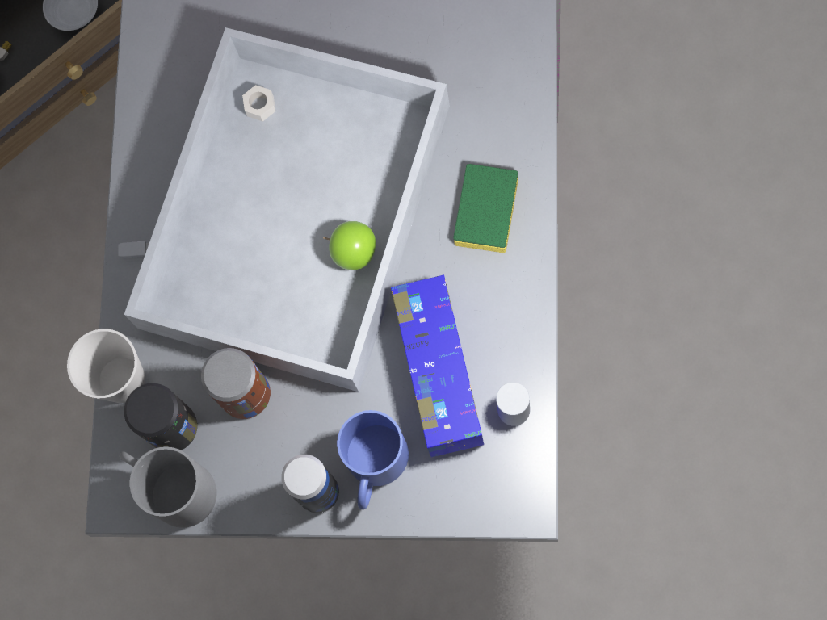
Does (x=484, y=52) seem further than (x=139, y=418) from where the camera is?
Yes

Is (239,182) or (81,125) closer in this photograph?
(239,182)

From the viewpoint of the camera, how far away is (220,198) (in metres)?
2.148

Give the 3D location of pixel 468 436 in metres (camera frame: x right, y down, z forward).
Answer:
(0.066, 0.152, 1.976)

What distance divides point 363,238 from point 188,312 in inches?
9.90

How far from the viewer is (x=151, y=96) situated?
86.41 inches

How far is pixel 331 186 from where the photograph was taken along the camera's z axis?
2141 millimetres

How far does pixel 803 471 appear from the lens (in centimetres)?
294.4

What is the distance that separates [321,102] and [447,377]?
0.430 m

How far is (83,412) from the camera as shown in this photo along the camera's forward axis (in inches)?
120.99

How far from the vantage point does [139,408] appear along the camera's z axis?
1964 millimetres

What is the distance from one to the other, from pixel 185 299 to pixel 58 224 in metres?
1.133

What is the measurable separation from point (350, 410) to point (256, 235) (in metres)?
0.264

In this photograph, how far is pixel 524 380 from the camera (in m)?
2.060

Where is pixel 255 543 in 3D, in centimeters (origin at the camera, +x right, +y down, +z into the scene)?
(-28.8, 42.6, 298.7)

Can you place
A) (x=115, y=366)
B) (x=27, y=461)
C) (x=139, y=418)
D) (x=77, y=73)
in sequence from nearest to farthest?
1. (x=139, y=418)
2. (x=115, y=366)
3. (x=77, y=73)
4. (x=27, y=461)

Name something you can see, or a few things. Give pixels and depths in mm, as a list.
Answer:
- sponge [485,208]: 2089 mm
- cup [105,366]: 2103 mm

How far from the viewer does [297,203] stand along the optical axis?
213.9 centimetres
